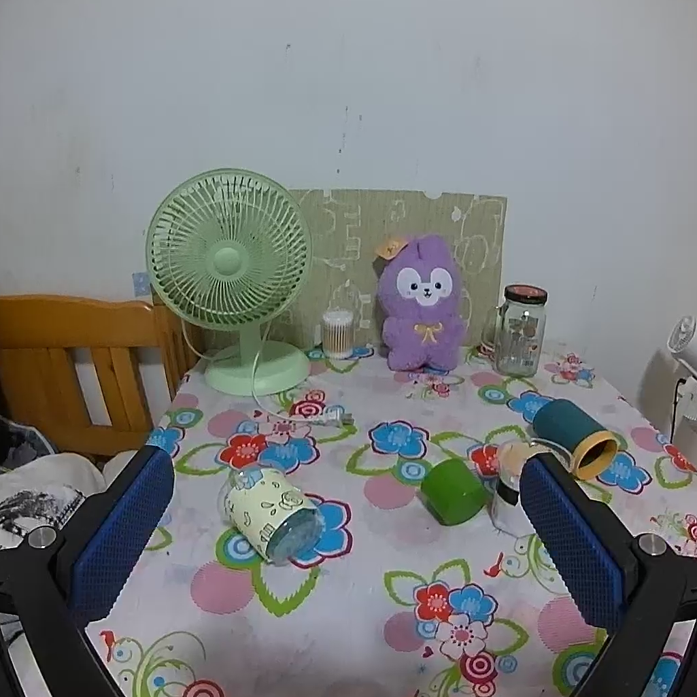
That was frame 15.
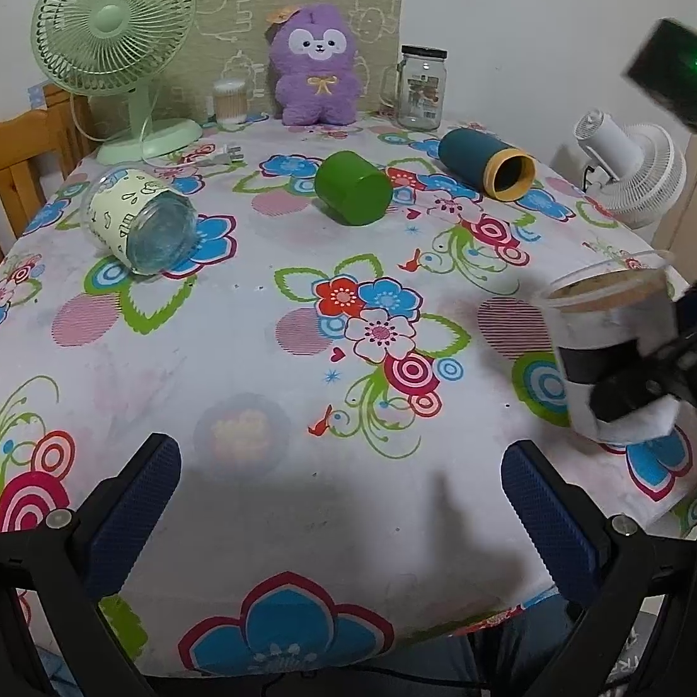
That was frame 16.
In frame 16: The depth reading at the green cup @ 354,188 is 28.4 centimetres.
